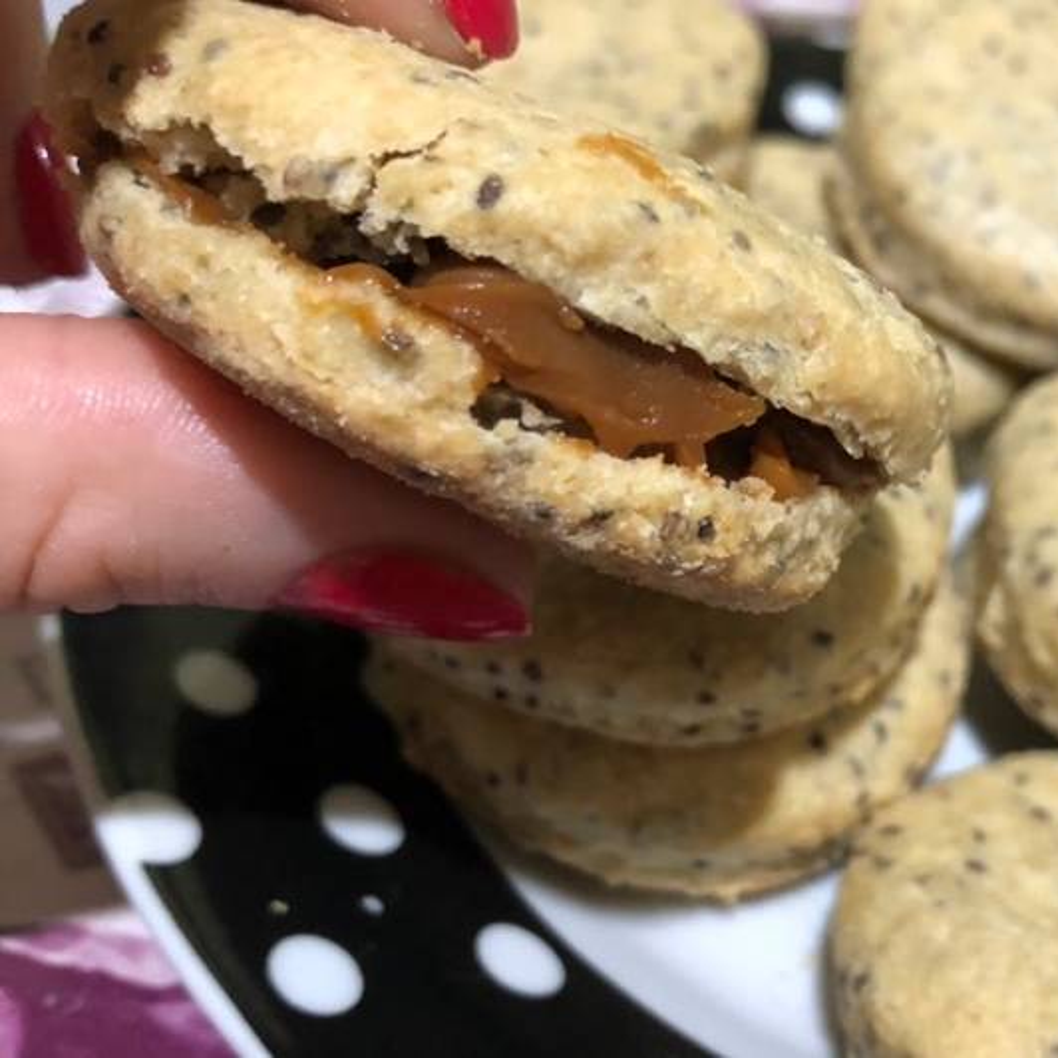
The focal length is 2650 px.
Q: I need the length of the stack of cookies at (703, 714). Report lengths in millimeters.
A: About 58mm.
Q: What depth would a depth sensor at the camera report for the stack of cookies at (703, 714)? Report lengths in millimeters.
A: About 264mm.
